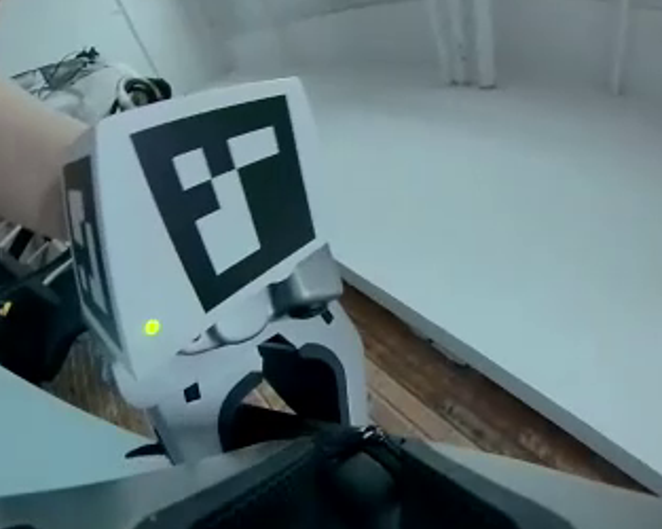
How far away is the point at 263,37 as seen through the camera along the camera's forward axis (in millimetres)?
3068

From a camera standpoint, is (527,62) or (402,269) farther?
(527,62)

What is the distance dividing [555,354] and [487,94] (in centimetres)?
148.8

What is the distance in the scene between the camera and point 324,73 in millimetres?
2538

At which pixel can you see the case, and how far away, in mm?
[360,521], 101 mm

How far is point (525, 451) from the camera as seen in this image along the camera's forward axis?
567mm

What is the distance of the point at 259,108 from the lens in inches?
4.29

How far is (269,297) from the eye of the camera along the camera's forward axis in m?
0.132

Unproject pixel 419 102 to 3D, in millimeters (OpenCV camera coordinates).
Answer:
(469, -884, 1611)

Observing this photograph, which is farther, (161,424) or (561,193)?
(561,193)

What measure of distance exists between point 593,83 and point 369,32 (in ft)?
5.300

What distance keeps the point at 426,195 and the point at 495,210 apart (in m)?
0.244

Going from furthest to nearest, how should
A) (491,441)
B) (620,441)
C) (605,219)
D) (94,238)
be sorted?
(605,219)
(491,441)
(620,441)
(94,238)

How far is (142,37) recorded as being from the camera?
314.3 cm

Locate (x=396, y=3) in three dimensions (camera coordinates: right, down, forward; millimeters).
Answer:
(420, -1808, 1860)

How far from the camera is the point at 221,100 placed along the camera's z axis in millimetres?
102

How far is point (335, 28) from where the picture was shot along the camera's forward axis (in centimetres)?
237.4

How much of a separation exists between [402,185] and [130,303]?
1.143 meters
